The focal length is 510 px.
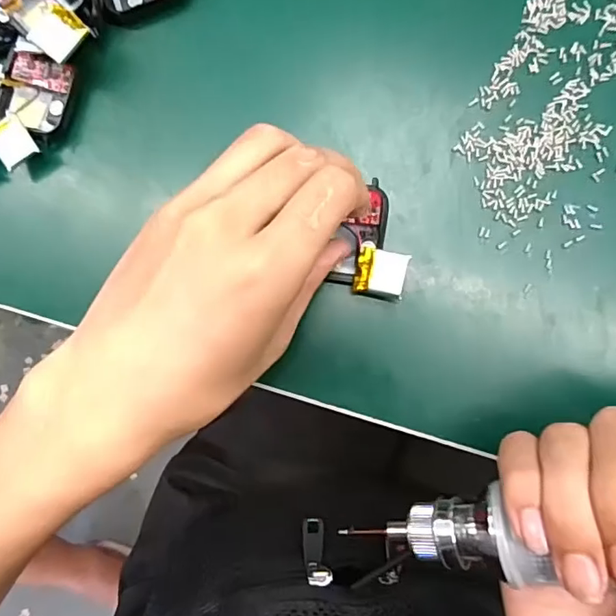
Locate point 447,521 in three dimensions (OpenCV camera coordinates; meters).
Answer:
(0.050, 0.078, 0.194)

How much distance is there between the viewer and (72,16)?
0.221 meters

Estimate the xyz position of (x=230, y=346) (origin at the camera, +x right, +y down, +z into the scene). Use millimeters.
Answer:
(-26, 13, 168)

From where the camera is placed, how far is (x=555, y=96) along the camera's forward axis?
23.5cm

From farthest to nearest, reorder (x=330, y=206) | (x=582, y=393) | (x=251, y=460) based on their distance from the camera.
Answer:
(x=251, y=460)
(x=582, y=393)
(x=330, y=206)

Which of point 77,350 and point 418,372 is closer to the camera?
point 77,350

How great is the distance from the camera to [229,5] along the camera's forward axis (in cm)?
24.9

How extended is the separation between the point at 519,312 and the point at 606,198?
0.202 feet

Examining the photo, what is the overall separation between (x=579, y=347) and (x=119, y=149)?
9.14 inches

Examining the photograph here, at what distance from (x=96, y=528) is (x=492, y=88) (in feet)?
3.296

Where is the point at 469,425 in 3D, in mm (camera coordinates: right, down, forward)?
(71, 52, 237)

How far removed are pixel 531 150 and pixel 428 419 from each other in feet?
0.422

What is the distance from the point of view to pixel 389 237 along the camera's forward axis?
0.788 feet

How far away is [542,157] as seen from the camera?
0.234m

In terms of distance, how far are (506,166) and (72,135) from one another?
0.677 feet

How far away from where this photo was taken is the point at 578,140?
0.233m

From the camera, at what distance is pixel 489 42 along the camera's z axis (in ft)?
0.776

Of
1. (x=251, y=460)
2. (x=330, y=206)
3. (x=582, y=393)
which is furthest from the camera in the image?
(x=251, y=460)

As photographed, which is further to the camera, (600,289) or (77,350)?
(600,289)

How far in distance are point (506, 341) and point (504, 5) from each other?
0.497 ft

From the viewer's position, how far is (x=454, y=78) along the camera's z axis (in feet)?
0.781

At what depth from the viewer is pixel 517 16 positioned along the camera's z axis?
0.775 feet
